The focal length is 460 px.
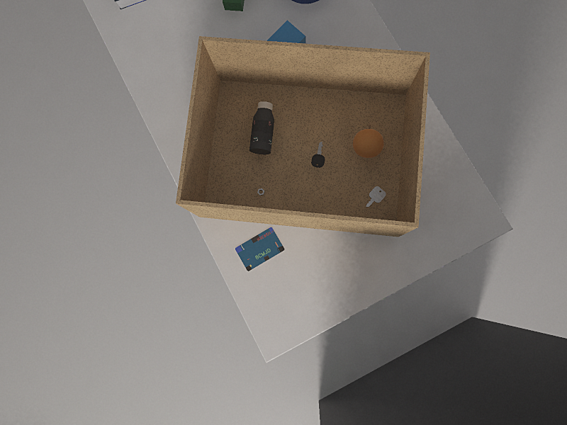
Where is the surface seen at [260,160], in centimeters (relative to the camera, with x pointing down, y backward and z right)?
(-10.7, -94.6, -4.7)

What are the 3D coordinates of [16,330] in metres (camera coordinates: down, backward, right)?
(0.404, -1.581, -0.913)

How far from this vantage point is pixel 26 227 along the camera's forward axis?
1632 millimetres

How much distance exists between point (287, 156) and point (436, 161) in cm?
30.1

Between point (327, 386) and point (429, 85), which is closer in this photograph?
point (327, 386)

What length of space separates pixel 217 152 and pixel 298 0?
370 mm

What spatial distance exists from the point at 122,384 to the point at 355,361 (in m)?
0.77

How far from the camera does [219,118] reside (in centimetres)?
96.4

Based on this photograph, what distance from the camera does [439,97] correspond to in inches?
63.52

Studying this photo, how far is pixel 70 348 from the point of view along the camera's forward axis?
61.49 inches

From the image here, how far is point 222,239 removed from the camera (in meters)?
0.93

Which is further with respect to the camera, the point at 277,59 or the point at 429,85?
the point at 429,85

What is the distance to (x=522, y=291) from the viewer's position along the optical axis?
150.3 centimetres

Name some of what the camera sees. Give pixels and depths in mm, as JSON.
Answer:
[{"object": "bottle", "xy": [262, 129], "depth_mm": 910}, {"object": "card", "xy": [259, 248], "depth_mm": 922}, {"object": "key", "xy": [376, 195], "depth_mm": 919}]

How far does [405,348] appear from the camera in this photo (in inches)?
59.02

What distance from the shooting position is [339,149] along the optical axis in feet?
3.08

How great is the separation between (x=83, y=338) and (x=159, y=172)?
61.9 cm

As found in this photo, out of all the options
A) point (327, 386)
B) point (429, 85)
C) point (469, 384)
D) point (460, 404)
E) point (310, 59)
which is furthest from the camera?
point (429, 85)
